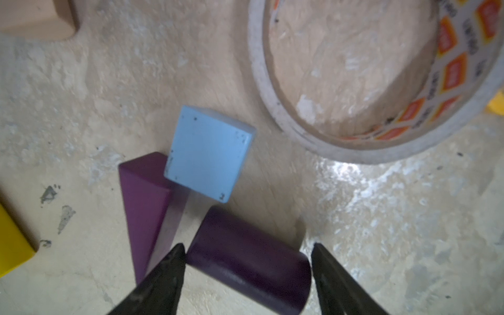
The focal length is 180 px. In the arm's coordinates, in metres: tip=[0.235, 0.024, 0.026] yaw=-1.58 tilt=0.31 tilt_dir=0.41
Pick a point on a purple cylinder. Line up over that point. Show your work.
Purple cylinder: at (246, 267)
Where the gripper would land: (250, 257)
Offset right in the image ≈ -0.001 m
Offset up in the image ≈ 0.001 m
Image right, in the arm's axes = (cos(yaw), sin(yaw)) = (cos(-1.58), sin(-1.58)) = (-0.009, -1.000)
Image up, in the arm's axes = (-sin(yaw), cos(yaw)) = (1.000, -0.009)
Move = offset right × image right + offset up × image up = -0.001 × (-0.009, -1.000) + 0.001 × (1.000, -0.009) = (0.001, 0.001) m
Goal = tip + move = (0.235, 0.024) + (0.001, 0.001) = (0.236, 0.025) m
Distance to move = √(0.001² + 0.001²) = 0.001 m
Lined up already (within 0.02 m)? 0.001 < 0.02, so yes
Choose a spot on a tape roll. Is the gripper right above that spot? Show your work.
Tape roll: at (261, 82)
Where the gripper would land: (250, 257)
Offset right in the image ≈ 0.005 m
Offset up in the image ≈ 0.081 m
Image right, in the arm's axes = (cos(yaw), sin(yaw)) = (cos(-1.58), sin(-1.58)) = (-0.009, -1.000)
Image up, in the arm's axes = (-sin(yaw), cos(yaw)) = (1.000, -0.009)
Move = offset right × image right + offset up × image up = 0.005 × (-0.009, -1.000) + 0.081 × (1.000, -0.009) = (0.081, -0.006) m
Goal = tip + move = (0.235, 0.024) + (0.081, -0.006) = (0.316, 0.018) m
Distance to move = √(0.081² + (-0.006)²) = 0.081 m
Lined up (within 0.02 m)? 0.081 ≥ 0.02, so no
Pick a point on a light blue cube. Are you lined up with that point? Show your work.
Light blue cube: at (210, 152)
Where the gripper would land: (250, 257)
Offset right in the image ≈ -0.016 m
Offset up in the image ≈ 0.055 m
Image right, in the arm's axes = (cos(yaw), sin(yaw)) = (cos(-1.58), sin(-1.58)) = (-0.009, -1.000)
Image up, in the arm's axes = (-sin(yaw), cos(yaw)) = (1.000, -0.009)
Move = offset right × image right + offset up × image up = -0.016 × (-0.009, -1.000) + 0.055 × (1.000, -0.009) = (0.055, 0.016) m
Goal = tip + move = (0.235, 0.024) + (0.055, 0.016) = (0.290, 0.040) m
Distance to move = √(0.055² + 0.016²) = 0.057 m
Lined up (within 0.02 m)? 0.057 ≥ 0.02, so no
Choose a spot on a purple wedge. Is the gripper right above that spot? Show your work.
Purple wedge: at (145, 204)
Where the gripper would land: (250, 257)
Offset right in the image ≈ -0.047 m
Offset up in the image ≈ 0.032 m
Image right, in the arm's axes = (cos(yaw), sin(yaw)) = (cos(-1.58), sin(-1.58)) = (-0.009, -1.000)
Image up, in the arm's axes = (-sin(yaw), cos(yaw)) = (1.000, -0.009)
Move = offset right × image right + offset up × image up = -0.047 × (-0.009, -1.000) + 0.032 × (1.000, -0.009) = (0.032, 0.047) m
Goal = tip + move = (0.235, 0.024) + (0.032, 0.047) = (0.267, 0.071) m
Distance to move = √(0.032² + 0.047²) = 0.057 m
Lined up (within 0.02 m)? 0.057 ≥ 0.02, so no
